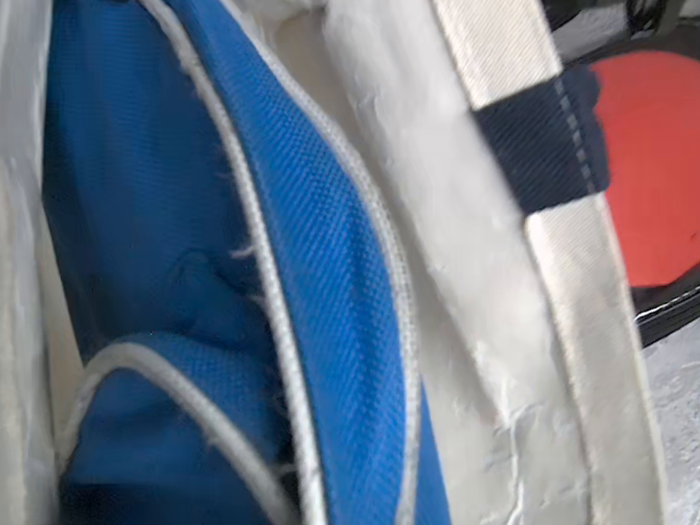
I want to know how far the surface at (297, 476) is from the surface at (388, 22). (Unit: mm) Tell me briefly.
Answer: They're about 139 millimetres apart.
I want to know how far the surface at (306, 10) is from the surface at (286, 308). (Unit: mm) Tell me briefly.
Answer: They're about 140 millimetres apart.
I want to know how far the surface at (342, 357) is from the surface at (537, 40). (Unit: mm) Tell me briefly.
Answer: They're about 123 millimetres apart.
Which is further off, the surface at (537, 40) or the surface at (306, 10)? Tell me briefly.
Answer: The surface at (306, 10), it's more distant.
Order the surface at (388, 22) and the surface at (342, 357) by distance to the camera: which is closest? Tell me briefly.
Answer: Going with the surface at (342, 357).
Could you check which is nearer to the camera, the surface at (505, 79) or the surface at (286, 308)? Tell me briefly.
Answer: The surface at (286, 308).
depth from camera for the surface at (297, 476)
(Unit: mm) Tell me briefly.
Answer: Its depth is about 92 millimetres.
